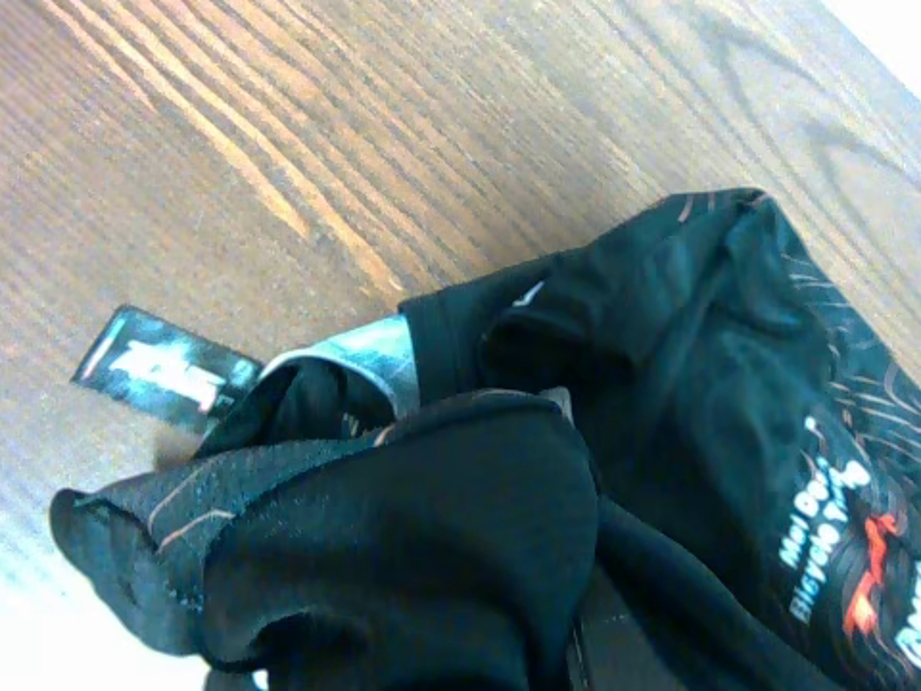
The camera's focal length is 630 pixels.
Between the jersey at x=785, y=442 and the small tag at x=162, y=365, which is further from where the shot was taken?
jersey
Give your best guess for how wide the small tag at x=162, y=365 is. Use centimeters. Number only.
3.0
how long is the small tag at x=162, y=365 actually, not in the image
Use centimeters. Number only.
4.9
